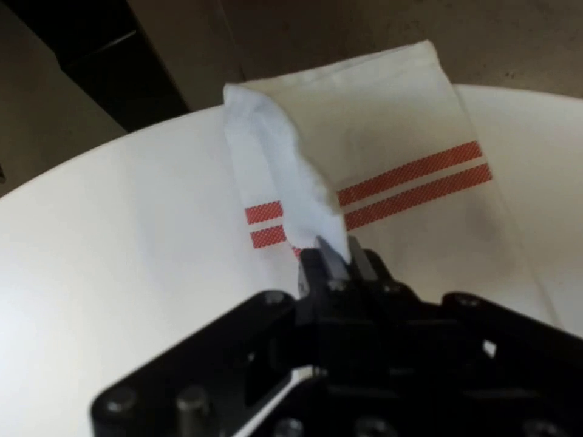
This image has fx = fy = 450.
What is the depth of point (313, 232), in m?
0.179
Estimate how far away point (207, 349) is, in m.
0.101
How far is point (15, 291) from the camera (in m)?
0.283
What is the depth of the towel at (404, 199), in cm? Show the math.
Physical size ≈ 14.1 cm
Endpoints: (250, 233), (493, 181)
Size in the image = √((493 − 250)² + (233 − 181)²) = 249 px
Depth = focal length × physical size ÷ size in the image = 450 × 14.1 ÷ 249 = 25.5 cm
